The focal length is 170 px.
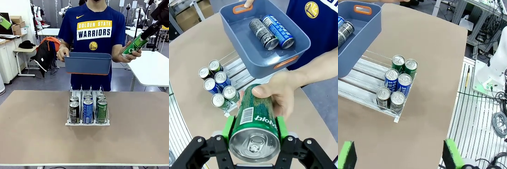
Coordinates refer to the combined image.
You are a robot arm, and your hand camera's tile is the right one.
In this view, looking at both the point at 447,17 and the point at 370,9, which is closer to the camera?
the point at 370,9

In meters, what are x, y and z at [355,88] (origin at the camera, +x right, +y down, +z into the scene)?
(-0.294, 0.018, 0.684)

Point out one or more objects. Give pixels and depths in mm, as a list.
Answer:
- dispenser (357, 77): 711 mm
- blue-grey bin (367, 26): 460 mm

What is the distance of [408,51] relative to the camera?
33.62 inches

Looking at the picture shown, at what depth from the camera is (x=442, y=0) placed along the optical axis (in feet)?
8.992

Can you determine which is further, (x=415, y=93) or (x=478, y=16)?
(x=478, y=16)

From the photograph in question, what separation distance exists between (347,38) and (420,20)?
60.3 cm

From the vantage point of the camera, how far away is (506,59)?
0.831 m

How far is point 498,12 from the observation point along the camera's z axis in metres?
1.643

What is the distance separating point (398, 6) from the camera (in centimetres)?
103.2

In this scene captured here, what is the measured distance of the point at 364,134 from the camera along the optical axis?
23.95 inches

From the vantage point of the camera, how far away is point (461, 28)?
1052mm

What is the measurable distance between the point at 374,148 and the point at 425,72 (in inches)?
16.82

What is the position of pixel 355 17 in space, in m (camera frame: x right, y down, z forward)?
(-0.250, -0.264, 0.566)

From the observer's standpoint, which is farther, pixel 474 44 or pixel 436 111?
pixel 474 44

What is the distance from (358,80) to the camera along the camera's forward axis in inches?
27.80

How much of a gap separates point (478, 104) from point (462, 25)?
145.4 centimetres

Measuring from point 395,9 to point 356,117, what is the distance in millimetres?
742
